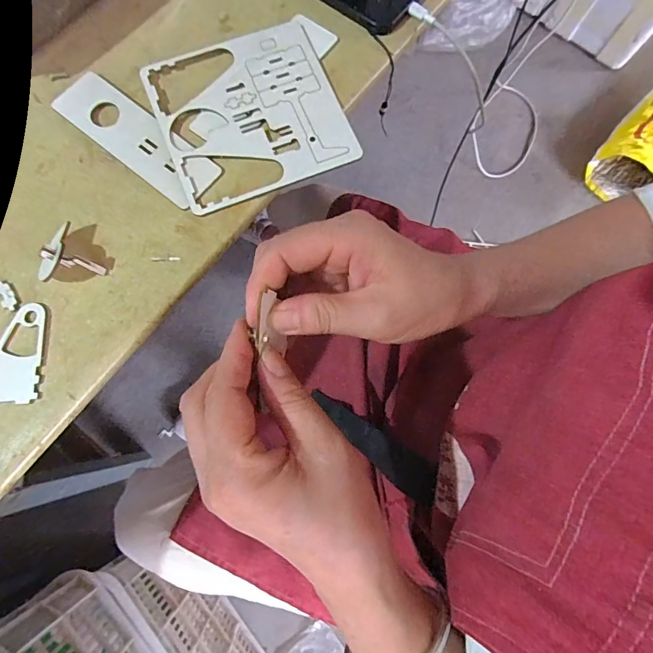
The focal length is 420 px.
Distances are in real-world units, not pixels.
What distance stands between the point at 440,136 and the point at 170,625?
1.333 m

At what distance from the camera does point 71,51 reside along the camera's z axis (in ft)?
1.167

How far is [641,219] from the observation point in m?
0.288

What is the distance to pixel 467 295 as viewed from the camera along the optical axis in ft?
0.802

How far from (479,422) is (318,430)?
14.1 centimetres

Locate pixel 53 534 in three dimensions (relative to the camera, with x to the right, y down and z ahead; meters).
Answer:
(-0.584, 0.445, 0.891)

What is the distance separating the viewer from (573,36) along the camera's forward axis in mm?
1267

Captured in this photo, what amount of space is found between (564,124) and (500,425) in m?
1.296

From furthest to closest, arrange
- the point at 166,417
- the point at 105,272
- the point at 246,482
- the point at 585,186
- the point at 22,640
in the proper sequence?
the point at 585,186 > the point at 166,417 > the point at 22,640 > the point at 105,272 > the point at 246,482

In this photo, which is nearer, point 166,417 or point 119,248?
point 119,248

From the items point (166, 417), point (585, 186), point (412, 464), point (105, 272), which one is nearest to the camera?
point (105, 272)

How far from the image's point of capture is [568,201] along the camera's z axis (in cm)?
116.1

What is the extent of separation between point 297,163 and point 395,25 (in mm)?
167

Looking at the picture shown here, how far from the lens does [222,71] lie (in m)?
0.353

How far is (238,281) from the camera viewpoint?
109.0 centimetres

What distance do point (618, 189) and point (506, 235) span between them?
1.151 ft

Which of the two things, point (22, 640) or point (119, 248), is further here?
point (22, 640)

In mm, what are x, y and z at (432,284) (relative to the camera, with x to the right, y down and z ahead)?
(59, -23, 231)

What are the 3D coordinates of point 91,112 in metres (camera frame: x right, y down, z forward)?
(-0.191, -0.173, 0.338)

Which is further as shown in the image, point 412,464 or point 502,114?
point 502,114

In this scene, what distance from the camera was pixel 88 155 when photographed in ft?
1.091

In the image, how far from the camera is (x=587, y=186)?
1182 mm

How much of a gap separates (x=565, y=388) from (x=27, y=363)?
1.123 feet
